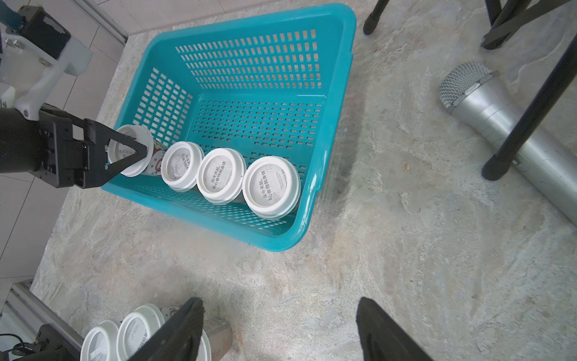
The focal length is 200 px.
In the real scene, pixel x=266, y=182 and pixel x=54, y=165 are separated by 0.228m, point to point.
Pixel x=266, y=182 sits 0.249m from the camera.
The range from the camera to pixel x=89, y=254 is 0.463m.
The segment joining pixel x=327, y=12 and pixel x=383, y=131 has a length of 0.153m.
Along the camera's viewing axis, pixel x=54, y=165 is 0.216m out.
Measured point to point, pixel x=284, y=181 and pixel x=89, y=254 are 0.517m apart.
